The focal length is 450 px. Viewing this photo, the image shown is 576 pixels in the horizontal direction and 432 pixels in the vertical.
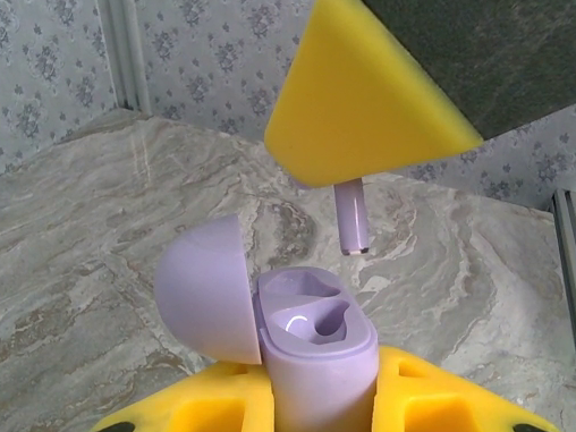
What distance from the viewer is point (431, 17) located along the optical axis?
62 mm

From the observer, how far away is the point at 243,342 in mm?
70

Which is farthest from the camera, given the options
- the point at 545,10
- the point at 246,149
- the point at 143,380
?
the point at 246,149

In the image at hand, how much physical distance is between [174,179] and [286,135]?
54.9 cm

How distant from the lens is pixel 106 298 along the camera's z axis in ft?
1.463

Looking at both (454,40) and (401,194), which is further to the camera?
(401,194)

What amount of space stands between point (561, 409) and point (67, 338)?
1.435ft

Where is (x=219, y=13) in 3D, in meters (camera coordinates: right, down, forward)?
(-0.105, -0.311, 0.683)

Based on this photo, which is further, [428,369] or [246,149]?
[246,149]

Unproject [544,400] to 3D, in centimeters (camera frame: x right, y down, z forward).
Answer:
(22.4, 16.1, 37.3)

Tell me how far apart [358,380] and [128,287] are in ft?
1.392

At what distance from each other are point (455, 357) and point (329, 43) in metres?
0.400

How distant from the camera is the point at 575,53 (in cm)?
6.1

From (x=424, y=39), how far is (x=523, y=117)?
20mm

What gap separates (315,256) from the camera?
50.4 centimetres

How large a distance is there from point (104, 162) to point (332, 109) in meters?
0.620

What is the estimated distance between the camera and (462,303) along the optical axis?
17.96 inches

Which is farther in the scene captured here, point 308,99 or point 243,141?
point 243,141

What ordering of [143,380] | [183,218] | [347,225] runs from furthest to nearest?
[183,218]
[143,380]
[347,225]

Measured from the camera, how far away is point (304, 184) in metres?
0.094

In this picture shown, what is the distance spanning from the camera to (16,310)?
1.414ft

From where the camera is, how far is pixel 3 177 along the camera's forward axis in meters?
0.595

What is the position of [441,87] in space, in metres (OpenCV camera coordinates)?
(0.024, -0.020, 0.067)
